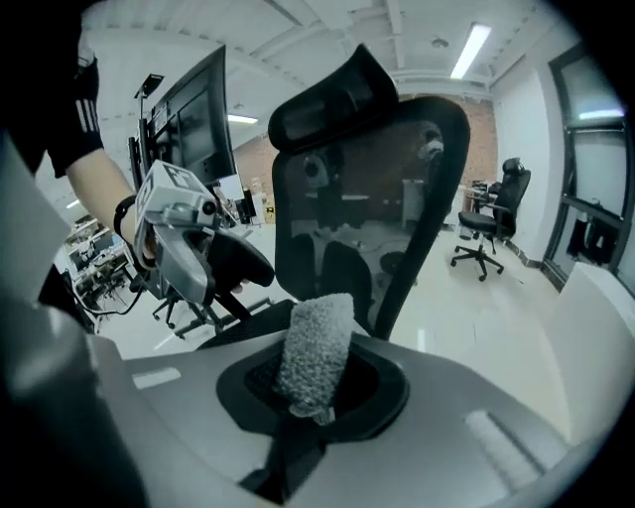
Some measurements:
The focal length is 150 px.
Question: What's the range from the camera to the surface at (426, 334)?
Answer: Around 79.5 cm.

Question: Compute the depth of the surface at (356, 238) in camera coordinates.
Answer: Around 28.3 cm.

Question: What's the camera's distance to the surface at (338, 287)?
Answer: Around 33.2 cm.

Question: The surface at (311, 234) is how far from the camera?
Answer: Around 38.2 cm.

Question: how far apart the surface at (426, 334) and the surface at (210, 183)
Answer: Around 146.8 cm.

Question: Q: distance between the surface at (311, 234) and the surface at (324, 234)?
Answer: Around 4.9 cm.

Question: the surface at (324, 234) or the surface at (260, 240) nearer to camera
Answer: The surface at (324, 234).

